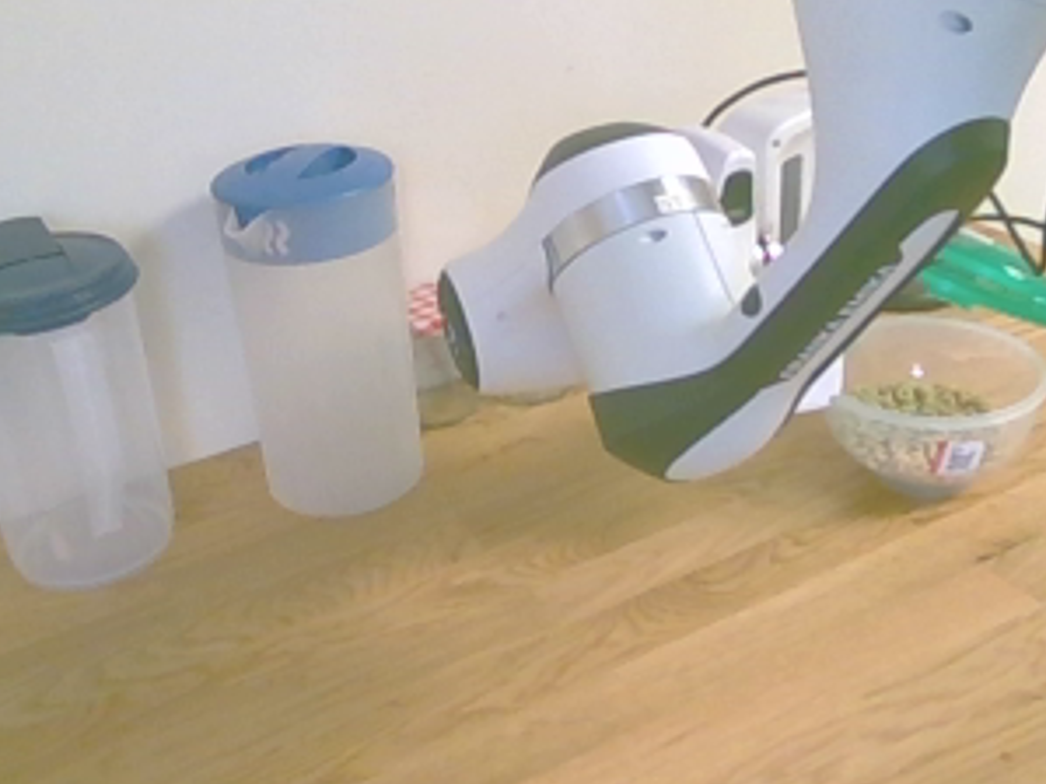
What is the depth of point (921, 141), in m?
0.522
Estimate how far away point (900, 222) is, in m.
0.539
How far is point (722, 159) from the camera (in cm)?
76.7
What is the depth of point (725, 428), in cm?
63.9
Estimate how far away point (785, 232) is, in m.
0.817
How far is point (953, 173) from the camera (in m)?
0.526
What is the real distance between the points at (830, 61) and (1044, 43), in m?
0.078
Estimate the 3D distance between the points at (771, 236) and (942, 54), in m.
0.310
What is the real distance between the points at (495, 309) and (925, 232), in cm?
24.3
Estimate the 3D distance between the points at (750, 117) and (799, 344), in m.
0.235
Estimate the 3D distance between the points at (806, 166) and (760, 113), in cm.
4.1
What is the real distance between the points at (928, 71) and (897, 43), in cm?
1.6
